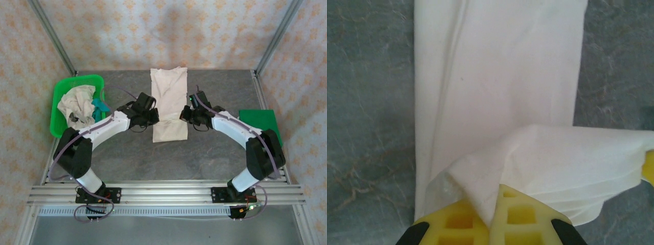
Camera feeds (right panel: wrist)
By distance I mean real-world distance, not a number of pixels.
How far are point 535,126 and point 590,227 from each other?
249 mm

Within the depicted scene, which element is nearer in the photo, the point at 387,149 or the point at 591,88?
the point at 387,149

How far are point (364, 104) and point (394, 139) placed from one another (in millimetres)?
36

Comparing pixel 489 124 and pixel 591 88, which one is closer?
pixel 489 124

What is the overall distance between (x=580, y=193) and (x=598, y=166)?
0.020m

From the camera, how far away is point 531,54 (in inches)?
8.93

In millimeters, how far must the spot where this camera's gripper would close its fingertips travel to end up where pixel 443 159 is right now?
103

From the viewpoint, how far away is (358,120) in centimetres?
15.7

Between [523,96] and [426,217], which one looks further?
[523,96]

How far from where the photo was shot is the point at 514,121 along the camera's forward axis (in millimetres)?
220

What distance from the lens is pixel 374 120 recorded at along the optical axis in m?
0.162

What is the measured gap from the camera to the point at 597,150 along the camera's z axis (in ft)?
0.402

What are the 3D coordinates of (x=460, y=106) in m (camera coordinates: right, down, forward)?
(-0.026, -0.015, 0.193)

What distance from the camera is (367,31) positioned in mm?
158

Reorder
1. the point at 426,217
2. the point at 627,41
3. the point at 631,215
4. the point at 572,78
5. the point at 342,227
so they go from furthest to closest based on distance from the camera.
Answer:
the point at 631,215 > the point at 627,41 > the point at 572,78 > the point at 342,227 > the point at 426,217

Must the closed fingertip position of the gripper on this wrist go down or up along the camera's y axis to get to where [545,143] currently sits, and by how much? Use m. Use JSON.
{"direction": "up", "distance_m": 0.023}

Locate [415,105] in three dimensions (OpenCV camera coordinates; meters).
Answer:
(-0.063, -0.016, 0.175)

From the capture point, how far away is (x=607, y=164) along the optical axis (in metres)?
0.126

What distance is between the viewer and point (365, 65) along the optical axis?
0.158 metres

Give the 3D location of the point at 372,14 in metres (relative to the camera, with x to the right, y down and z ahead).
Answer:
(-0.092, -0.087, 0.159)

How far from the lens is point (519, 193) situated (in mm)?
83

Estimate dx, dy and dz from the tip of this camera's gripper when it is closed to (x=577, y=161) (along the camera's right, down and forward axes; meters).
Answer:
(0.052, -0.012, 0.024)

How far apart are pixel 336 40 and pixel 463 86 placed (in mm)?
103

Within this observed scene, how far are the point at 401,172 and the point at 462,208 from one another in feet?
0.392

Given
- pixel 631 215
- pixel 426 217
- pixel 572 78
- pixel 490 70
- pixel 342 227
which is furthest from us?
pixel 631 215

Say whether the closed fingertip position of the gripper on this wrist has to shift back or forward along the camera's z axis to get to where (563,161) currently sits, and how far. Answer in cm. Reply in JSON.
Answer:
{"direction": "forward", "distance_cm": 2.0}
